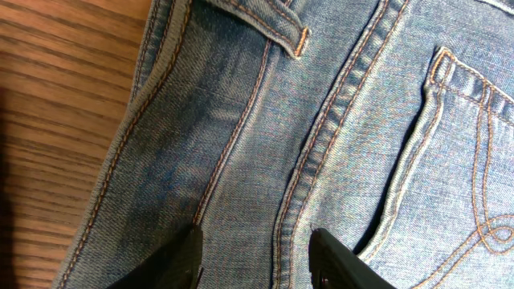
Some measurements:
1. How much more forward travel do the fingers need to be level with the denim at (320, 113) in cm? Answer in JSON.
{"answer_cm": 5.2}
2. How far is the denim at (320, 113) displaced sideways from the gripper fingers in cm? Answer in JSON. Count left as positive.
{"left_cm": -3.1}
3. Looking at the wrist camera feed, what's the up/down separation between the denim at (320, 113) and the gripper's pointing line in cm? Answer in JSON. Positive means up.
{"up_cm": 2.9}
